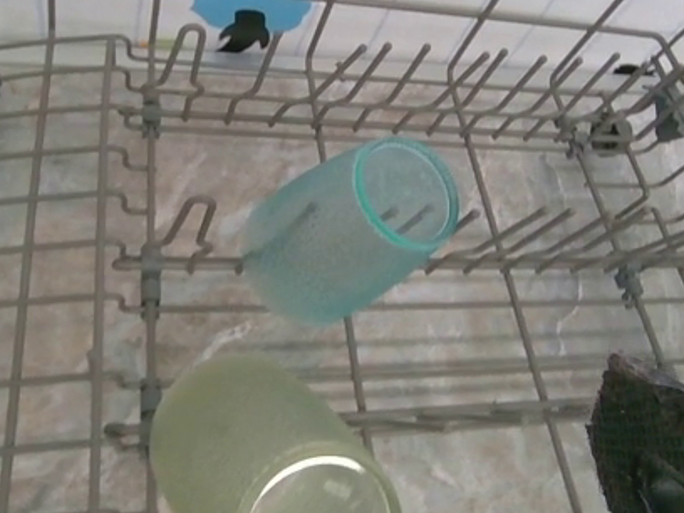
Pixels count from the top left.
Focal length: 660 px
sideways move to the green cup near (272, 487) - Left 2 millimeters.
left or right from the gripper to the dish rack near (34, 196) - Left.
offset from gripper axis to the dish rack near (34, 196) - Left 141 millimeters, down 116 millimeters.
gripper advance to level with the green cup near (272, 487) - 65 millimeters.
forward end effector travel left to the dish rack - 261 millimeters.
